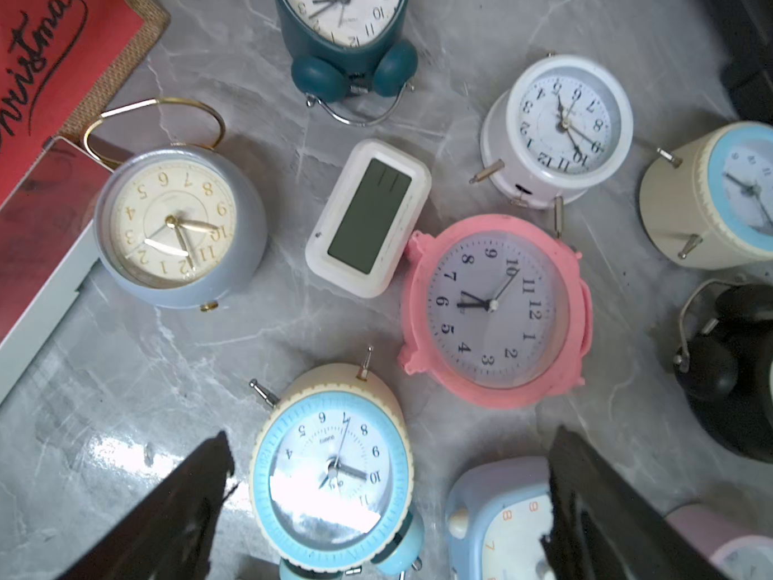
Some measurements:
Query: How far laterally do the gripper fingers have to travel to be aligned with the pink clock?
Result: 6.9 cm right
Query: How far past the fingertips, in the pointing direction, is the pink clock?
Result: 12.9 cm
